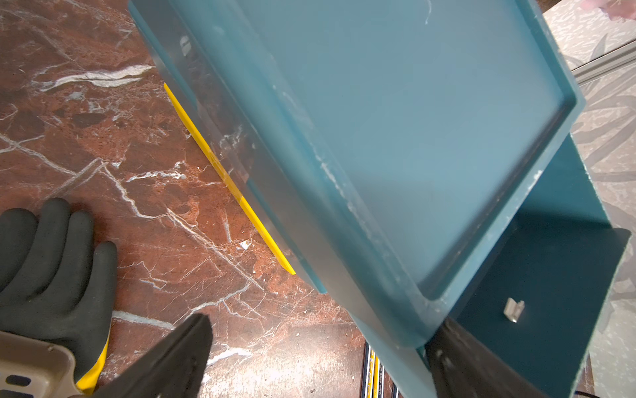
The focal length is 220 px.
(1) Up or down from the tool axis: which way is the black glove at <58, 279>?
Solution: Down.
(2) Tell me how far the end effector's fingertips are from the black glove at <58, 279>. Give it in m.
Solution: Approx. 0.244 m.
